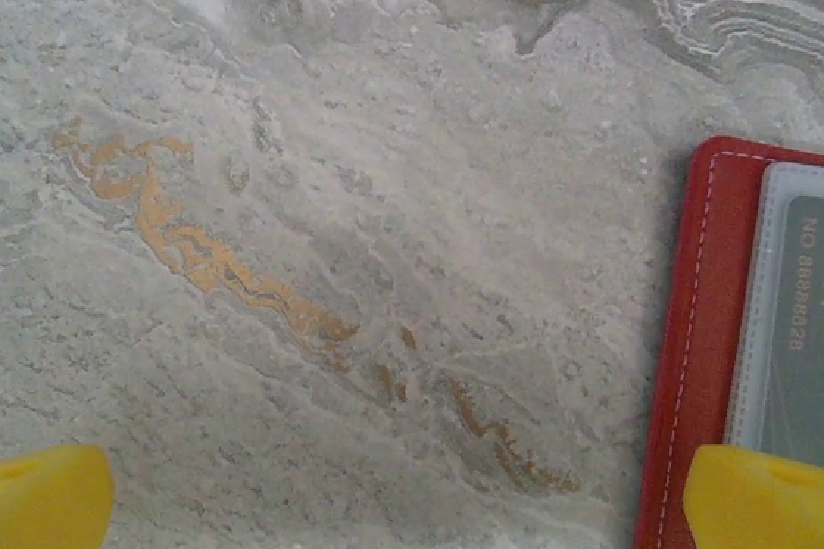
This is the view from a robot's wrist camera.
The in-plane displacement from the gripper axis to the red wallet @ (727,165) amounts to 0.063 metres right and 0.041 metres up.
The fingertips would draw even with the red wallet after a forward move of 0.040 metres.
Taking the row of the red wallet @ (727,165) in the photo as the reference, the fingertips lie below it.
